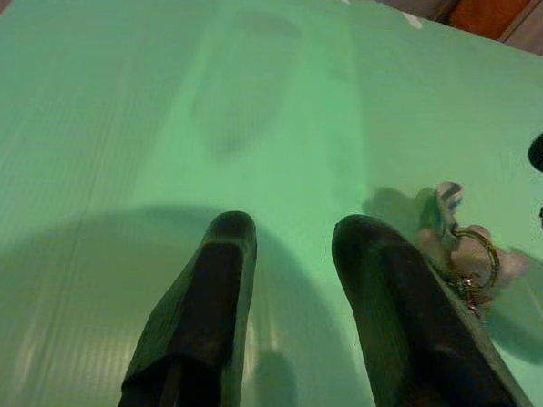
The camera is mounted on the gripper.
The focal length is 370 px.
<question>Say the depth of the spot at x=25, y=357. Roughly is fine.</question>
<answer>The spot at x=25, y=357 has a depth from the camera of 12 cm.</answer>
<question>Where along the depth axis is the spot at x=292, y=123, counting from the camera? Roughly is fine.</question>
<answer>The spot at x=292, y=123 appears at a camera distance of 24 cm.</answer>
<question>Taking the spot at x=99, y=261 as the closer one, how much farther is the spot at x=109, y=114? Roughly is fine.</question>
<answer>The spot at x=109, y=114 sits deeper in the scene than the spot at x=99, y=261, by 5 cm.</answer>
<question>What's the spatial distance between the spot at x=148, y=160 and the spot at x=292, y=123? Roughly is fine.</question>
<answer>As the crow flies, the spot at x=148, y=160 to the spot at x=292, y=123 is 10 cm.</answer>
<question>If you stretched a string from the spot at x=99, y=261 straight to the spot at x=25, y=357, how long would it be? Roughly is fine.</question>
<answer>distance from the spot at x=99, y=261 to the spot at x=25, y=357 is roughly 4 cm</answer>
